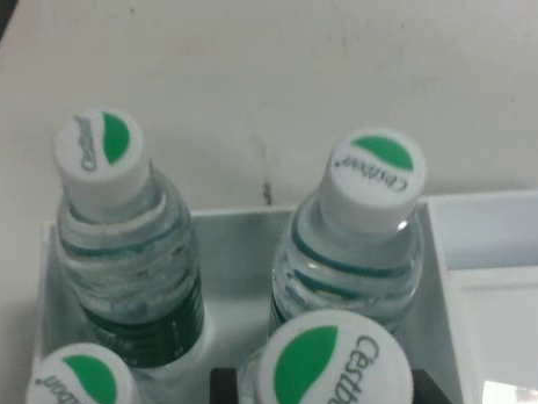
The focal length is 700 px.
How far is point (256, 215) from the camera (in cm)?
35.0
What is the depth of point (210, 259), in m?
0.389
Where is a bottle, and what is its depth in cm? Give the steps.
Position in the image: (349, 252)
Edge pixels: (286, 228), (421, 233)
Apparent span = sqrt((421 - 286)**2 + (233 - 228)**2) = 135 px
True span ~ 4.9 cm
Distance = focal length * true span / apparent span = 700 * 4.9 / 135 = 25.4 cm
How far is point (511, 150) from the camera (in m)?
0.441
